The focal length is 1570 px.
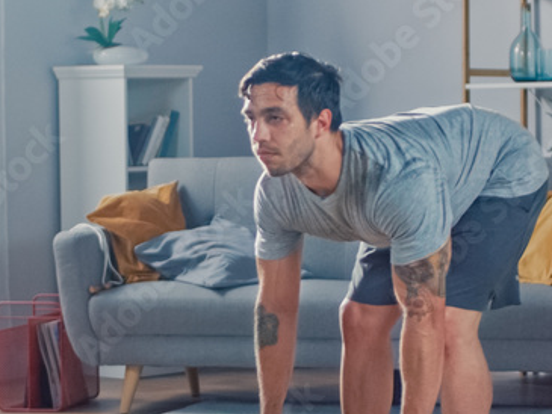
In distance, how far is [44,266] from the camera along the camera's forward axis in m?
6.02

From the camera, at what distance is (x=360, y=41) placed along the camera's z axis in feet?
21.2

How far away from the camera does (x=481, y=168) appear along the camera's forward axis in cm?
316

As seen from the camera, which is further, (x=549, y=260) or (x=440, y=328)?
(x=549, y=260)

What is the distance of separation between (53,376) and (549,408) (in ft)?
5.16

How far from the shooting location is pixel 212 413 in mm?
4893

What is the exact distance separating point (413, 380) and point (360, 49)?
12.1 ft

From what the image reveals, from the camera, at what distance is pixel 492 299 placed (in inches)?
130

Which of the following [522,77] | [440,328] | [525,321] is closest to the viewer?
[440,328]

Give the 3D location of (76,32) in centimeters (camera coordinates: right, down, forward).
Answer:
(-77, -68, 609)

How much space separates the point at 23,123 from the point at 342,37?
1428 mm

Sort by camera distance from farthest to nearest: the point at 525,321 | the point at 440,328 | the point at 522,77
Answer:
the point at 522,77
the point at 525,321
the point at 440,328

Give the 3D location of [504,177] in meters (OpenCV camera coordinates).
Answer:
(0.47, -0.06, 3.20)

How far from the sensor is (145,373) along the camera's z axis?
5.86 meters

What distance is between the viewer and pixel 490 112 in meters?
3.26

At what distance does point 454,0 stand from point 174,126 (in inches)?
47.6

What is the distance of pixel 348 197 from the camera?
9.57 ft

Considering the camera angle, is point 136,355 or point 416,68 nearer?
point 136,355

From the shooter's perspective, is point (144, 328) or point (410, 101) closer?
point (144, 328)

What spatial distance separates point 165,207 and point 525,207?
2.29 m

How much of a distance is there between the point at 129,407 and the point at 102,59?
154 cm

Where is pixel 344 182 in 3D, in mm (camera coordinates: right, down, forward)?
(126, -46, 2910)

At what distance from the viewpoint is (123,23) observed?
6207 millimetres
